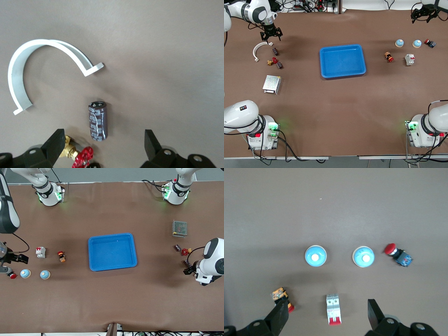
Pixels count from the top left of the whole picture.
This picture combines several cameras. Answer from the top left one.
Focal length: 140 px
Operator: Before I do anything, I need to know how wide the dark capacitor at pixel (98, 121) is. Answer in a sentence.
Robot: From the image, the width of the dark capacitor at pixel (98, 121) is estimated at 2.9 cm.
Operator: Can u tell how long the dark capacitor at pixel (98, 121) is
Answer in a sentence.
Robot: At its longest, the dark capacitor at pixel (98, 121) measures roughly 6.6 cm.
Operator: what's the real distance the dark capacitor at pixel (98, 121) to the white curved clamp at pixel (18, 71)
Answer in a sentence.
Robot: The vector from the dark capacitor at pixel (98, 121) to the white curved clamp at pixel (18, 71) has a length of 17.3 cm.
